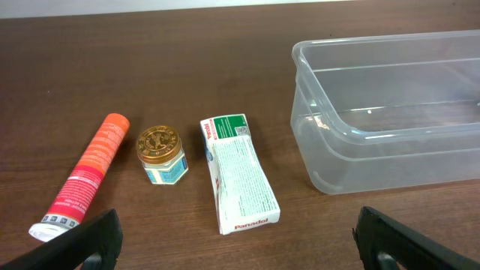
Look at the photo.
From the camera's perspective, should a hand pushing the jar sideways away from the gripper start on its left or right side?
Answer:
right
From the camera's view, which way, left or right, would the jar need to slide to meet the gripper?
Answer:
right
